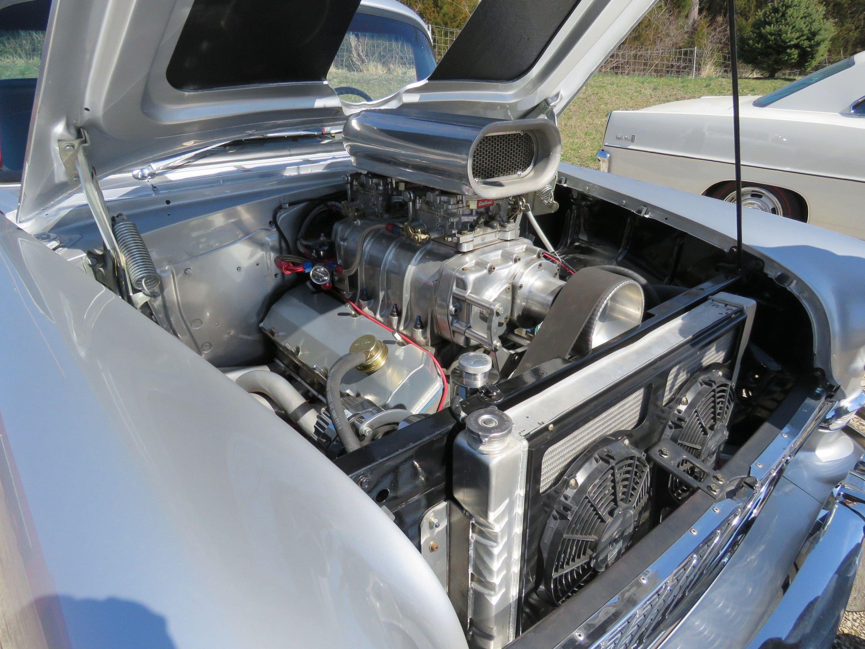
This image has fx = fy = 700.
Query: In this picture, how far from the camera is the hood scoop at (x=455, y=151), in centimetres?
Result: About 146.0 cm
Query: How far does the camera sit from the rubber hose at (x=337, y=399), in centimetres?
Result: About 130.7 cm
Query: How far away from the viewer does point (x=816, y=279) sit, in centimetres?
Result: About 152.5 cm
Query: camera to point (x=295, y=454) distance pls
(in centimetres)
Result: About 92.5 cm
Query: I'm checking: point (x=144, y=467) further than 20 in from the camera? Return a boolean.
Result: True
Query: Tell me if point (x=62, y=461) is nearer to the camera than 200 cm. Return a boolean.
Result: True
